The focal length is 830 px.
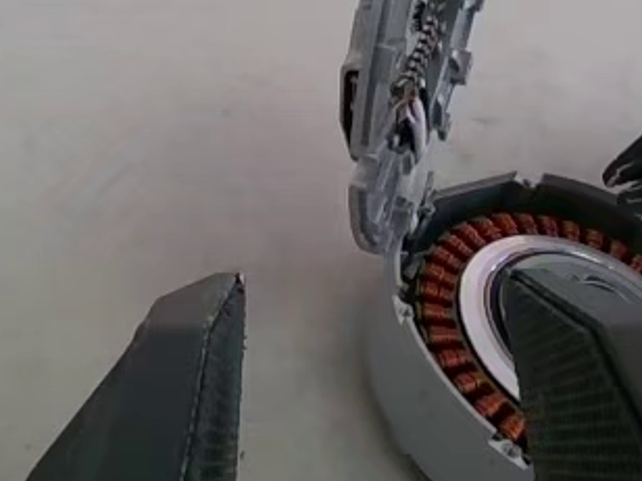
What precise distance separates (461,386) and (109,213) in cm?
9.1

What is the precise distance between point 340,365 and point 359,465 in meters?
0.024

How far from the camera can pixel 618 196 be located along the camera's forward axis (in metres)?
0.184

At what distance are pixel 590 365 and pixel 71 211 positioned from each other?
5.46 inches

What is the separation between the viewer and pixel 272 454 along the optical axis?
15.4cm

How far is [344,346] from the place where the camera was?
0.589 feet

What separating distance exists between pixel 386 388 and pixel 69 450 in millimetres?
98

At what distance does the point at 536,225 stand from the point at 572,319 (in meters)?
0.117

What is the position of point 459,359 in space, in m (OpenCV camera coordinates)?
(0.026, 0.023, 0.158)

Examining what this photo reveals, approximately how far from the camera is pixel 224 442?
0.258 feet

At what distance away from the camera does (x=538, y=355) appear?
96 millimetres

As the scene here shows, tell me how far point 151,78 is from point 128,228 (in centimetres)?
6.5

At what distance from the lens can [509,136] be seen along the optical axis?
0.263 metres

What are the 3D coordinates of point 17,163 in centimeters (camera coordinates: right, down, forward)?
(-7.4, -1.9, 19.5)

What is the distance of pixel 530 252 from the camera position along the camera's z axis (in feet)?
0.609

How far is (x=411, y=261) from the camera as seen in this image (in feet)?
0.594

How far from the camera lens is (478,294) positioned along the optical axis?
0.172 meters

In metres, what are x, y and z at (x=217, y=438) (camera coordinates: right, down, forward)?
(-0.010, 0.018, 0.076)
